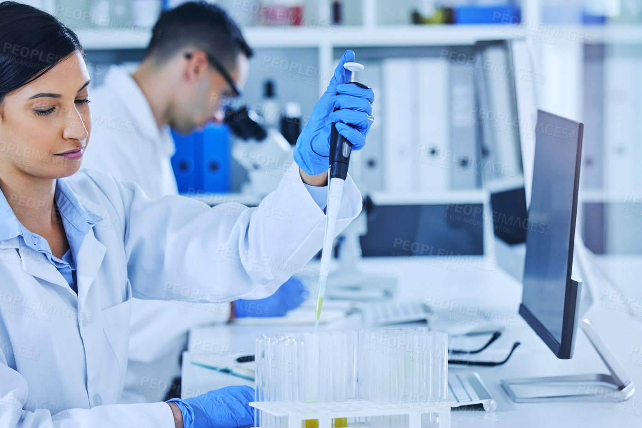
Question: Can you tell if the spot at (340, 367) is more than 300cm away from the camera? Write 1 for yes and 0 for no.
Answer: 0

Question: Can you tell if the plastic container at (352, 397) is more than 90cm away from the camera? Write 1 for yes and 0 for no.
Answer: 1

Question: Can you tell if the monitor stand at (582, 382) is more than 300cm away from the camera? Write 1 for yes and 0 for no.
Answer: 0

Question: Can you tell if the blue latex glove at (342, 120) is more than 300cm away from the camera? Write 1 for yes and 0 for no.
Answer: 0

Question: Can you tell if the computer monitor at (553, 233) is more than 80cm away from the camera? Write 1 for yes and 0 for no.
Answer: 1

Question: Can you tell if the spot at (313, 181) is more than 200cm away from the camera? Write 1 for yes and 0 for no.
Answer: 0

